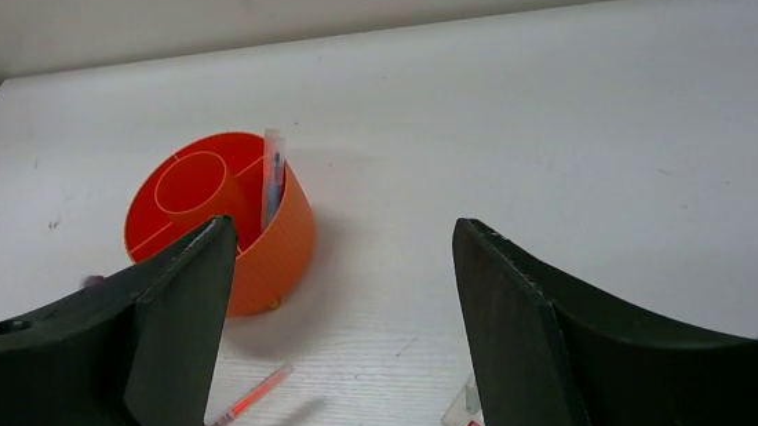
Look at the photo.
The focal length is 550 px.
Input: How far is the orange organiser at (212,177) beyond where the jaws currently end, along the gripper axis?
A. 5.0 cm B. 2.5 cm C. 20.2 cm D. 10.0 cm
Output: C
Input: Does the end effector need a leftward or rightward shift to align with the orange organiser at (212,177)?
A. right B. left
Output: B
